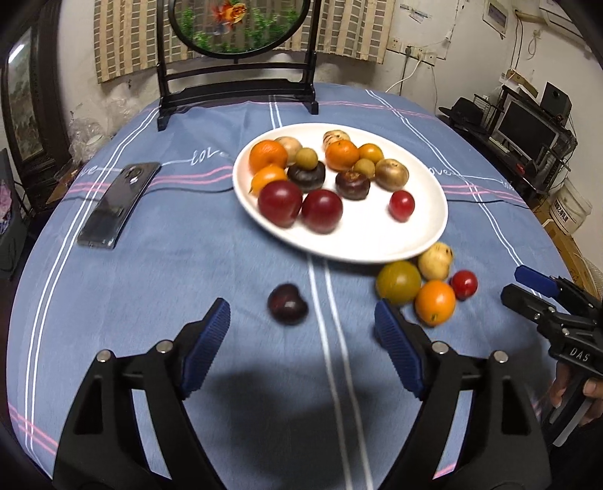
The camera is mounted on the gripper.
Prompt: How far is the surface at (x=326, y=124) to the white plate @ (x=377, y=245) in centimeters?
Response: 21.6

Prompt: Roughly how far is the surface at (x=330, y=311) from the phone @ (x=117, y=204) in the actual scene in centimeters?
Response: 28.3

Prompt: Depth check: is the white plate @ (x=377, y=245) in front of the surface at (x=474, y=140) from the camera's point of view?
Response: Yes

